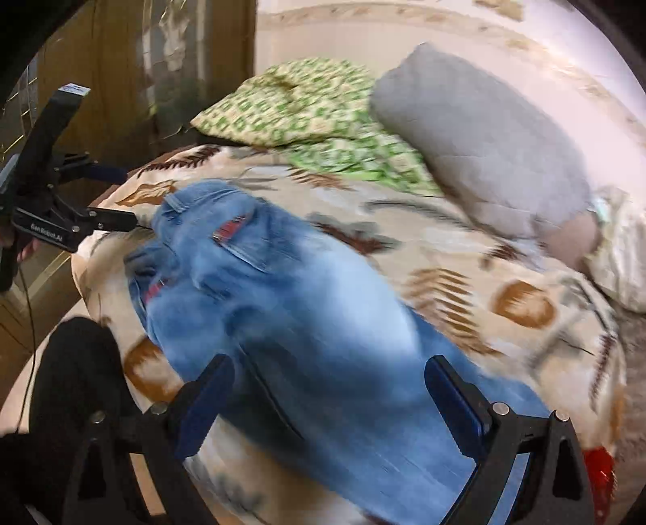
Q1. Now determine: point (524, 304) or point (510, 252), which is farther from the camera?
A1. point (510, 252)

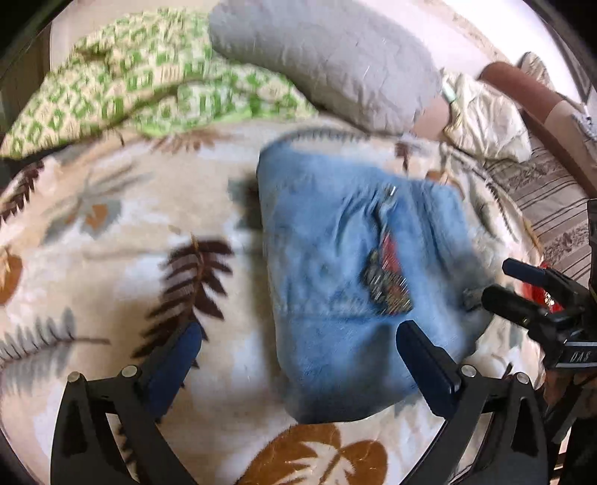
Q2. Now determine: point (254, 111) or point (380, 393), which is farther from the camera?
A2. point (254, 111)

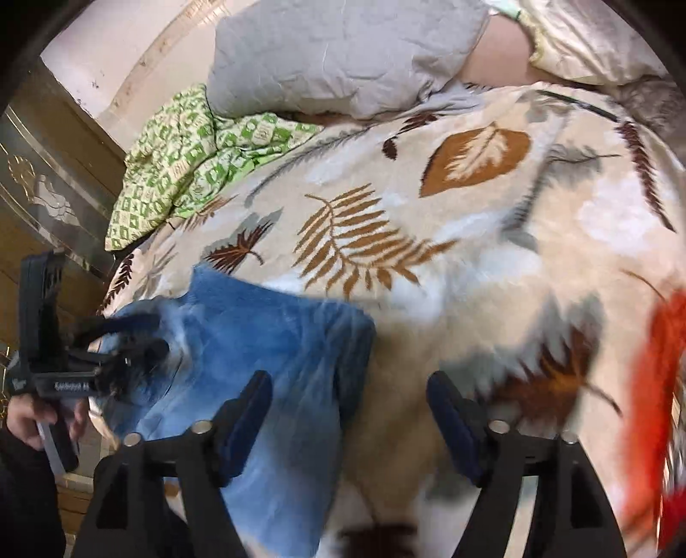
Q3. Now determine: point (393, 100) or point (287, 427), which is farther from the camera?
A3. point (393, 100)

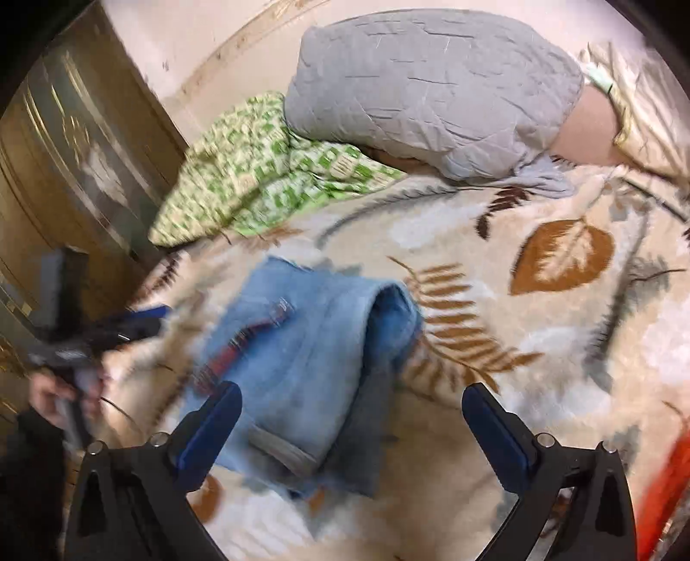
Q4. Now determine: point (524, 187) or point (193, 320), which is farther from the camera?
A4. point (193, 320)

